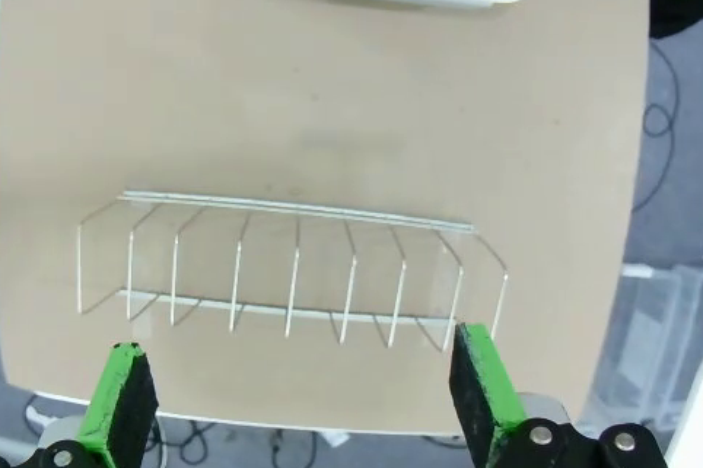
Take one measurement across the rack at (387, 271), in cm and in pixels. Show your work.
Physical size ~ 11.6 cm
Edge pixels: (283, 334), (297, 204)
Size in the image = sqrt((297 - 283)**2 + (334 - 204)**2) = 131 px
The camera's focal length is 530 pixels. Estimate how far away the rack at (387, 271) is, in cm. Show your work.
Depth = focal length * physical size / size in the image = 530 * 11.6 / 131 = 46.9 cm
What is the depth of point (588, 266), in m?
0.454
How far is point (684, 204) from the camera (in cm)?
135.8
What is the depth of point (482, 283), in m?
0.454
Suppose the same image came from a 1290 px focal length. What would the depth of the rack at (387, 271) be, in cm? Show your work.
Depth = focal length * physical size / size in the image = 1290 * 11.6 / 131 = 114.2 cm
